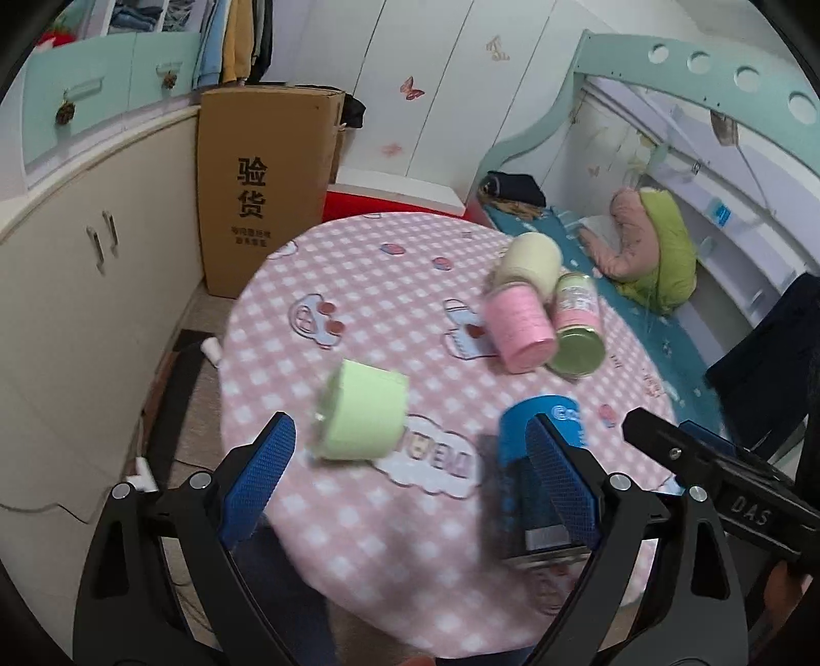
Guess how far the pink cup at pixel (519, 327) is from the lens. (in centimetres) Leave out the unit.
26.8
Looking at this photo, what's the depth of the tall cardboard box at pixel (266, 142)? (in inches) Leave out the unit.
29.3
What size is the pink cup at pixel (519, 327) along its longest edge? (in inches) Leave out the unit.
3.3
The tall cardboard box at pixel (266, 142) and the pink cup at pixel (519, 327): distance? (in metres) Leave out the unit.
0.903
